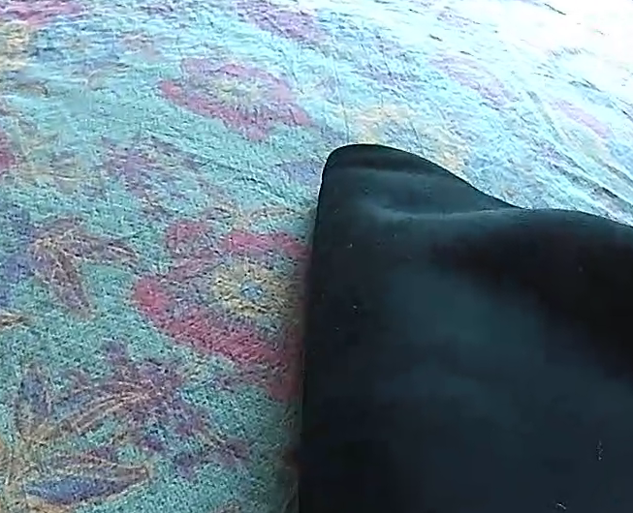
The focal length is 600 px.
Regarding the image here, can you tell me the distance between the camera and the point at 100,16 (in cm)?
33.5

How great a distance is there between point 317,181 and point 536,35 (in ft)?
1.632

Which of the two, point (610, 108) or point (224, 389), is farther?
point (610, 108)

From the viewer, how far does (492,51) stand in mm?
522

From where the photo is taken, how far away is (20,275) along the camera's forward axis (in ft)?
0.617

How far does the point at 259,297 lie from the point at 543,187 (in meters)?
0.223

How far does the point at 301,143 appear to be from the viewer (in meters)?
0.293

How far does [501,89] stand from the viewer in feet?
1.493

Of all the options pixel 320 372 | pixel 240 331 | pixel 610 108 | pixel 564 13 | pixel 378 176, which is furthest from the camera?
pixel 564 13

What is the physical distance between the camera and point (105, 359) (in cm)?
17.7

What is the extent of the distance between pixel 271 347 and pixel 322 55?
0.246 meters

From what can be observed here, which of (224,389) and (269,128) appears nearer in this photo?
(224,389)

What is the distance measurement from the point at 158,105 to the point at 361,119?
0.370 ft

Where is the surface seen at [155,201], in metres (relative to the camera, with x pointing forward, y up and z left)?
(0.233, 0.023, 0.064)

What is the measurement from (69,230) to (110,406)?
0.075 meters

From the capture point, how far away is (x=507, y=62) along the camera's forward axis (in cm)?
51.4

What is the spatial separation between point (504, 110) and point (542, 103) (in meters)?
0.073

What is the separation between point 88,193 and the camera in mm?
225

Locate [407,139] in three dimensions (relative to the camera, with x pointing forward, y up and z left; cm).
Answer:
(33.2, 6.7, -5.0)

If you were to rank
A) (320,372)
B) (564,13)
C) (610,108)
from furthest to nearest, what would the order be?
(564,13) → (610,108) → (320,372)

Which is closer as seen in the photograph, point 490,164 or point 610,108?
point 490,164

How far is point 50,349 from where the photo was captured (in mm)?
172

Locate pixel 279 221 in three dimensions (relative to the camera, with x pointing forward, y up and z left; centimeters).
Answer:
(24.8, 1.5, 1.5)
